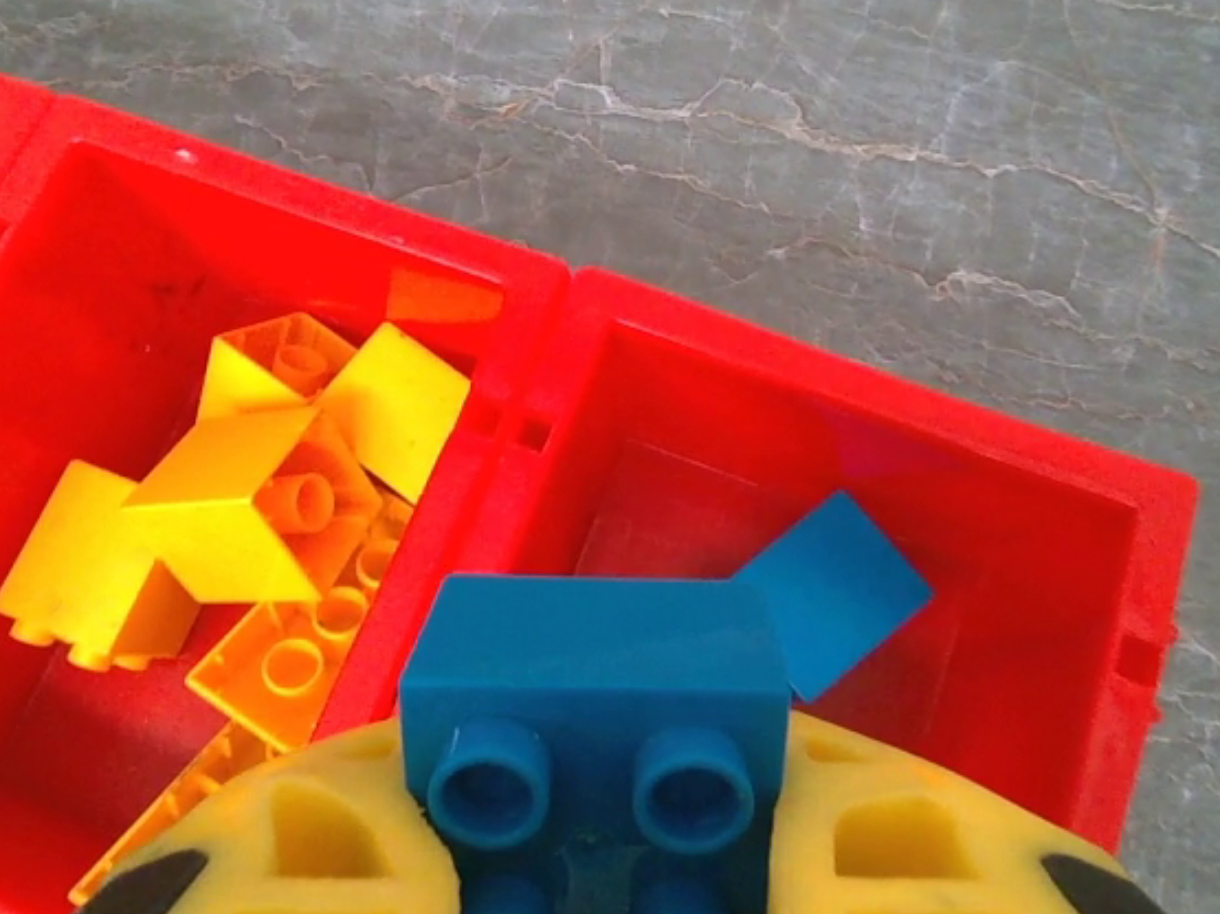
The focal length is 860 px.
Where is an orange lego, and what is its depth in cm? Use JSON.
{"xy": [86, 585], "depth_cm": 19.8}
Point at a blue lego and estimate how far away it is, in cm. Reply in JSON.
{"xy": [594, 726], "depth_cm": 7.1}
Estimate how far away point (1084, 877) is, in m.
0.061
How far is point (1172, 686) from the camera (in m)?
0.215
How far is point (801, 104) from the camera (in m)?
0.264
